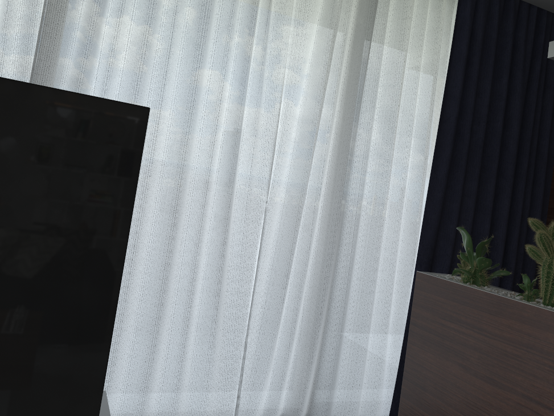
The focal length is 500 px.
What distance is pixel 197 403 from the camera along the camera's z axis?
241cm

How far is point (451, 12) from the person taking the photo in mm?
2784

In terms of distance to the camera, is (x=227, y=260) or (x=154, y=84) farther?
(x=227, y=260)

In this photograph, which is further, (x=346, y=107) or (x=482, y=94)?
(x=482, y=94)

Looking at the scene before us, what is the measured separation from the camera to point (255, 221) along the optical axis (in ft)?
8.04

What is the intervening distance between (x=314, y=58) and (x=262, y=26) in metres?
0.33

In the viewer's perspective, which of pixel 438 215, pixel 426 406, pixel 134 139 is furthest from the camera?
pixel 438 215

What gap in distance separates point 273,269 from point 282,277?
0.23 ft

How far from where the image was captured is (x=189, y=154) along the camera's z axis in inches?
89.2

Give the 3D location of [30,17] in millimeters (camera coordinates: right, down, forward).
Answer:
(-1012, -778, 2015)

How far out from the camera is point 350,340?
274cm

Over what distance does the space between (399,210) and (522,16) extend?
1443mm

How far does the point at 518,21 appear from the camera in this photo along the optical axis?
9.78 ft

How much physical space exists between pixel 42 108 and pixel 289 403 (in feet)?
7.06

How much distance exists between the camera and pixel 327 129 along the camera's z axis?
8.41 feet

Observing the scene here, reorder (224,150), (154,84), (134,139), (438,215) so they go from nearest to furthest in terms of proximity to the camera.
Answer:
1. (134,139)
2. (154,84)
3. (224,150)
4. (438,215)

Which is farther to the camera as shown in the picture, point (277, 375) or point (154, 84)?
point (277, 375)

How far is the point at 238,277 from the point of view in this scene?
2444 millimetres

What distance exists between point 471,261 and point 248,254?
3.47 feet

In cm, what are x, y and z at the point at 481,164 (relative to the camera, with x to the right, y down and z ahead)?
(118, -25, 289)

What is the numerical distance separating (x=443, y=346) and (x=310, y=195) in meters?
1.05

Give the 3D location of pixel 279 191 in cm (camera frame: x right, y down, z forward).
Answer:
(1, -8, 251)

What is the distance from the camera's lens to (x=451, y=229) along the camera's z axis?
2.84 meters
